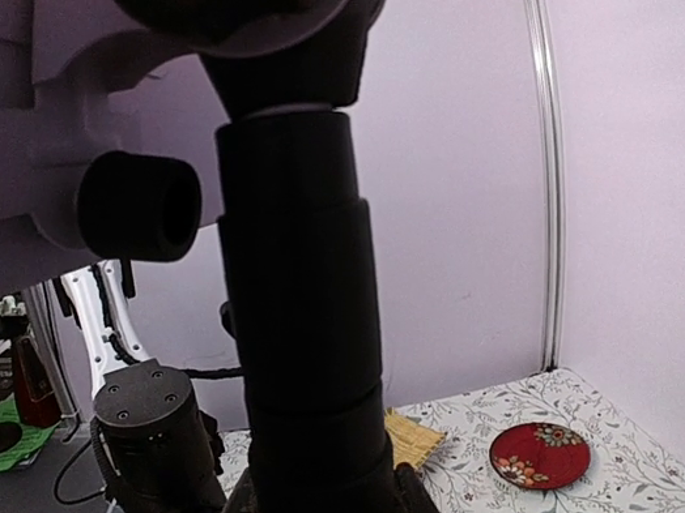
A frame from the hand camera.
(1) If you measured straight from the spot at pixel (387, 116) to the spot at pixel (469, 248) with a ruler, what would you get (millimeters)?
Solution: 287 millimeters.
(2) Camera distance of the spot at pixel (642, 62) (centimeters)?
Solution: 49.9 centimeters.
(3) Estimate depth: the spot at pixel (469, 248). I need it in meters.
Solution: 0.816 meters.
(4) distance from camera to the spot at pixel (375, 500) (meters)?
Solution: 0.070 meters.
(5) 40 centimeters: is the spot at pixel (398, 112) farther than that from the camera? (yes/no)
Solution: Yes.
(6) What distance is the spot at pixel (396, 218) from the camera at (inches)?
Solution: 30.9 inches.
